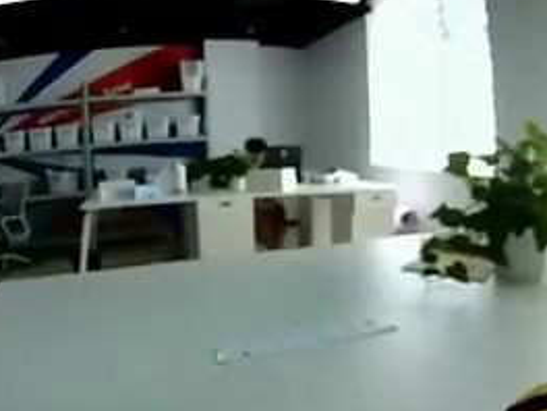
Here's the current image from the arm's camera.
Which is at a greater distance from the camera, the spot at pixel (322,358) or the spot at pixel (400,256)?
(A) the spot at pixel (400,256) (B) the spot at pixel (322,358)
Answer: A
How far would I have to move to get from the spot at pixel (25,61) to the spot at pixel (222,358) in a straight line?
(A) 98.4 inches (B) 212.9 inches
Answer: B
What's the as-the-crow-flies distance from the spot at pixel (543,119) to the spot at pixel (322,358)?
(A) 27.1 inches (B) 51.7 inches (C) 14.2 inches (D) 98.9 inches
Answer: D
